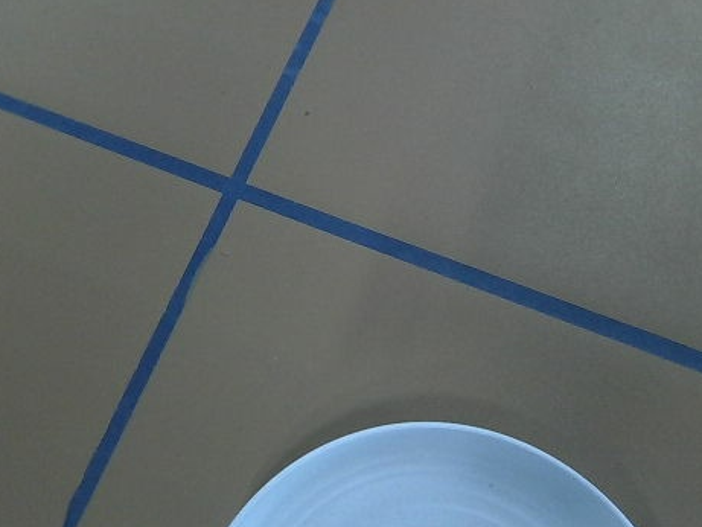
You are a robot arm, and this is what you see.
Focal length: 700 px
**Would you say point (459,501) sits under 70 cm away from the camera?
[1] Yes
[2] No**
1

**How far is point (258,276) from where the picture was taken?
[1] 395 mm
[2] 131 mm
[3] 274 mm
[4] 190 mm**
1

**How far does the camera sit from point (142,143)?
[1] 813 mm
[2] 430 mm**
2

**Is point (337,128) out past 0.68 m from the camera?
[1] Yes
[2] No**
2

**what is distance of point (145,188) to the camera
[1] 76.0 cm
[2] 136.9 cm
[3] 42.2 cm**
3

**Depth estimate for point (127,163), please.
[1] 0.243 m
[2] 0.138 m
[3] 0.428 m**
3

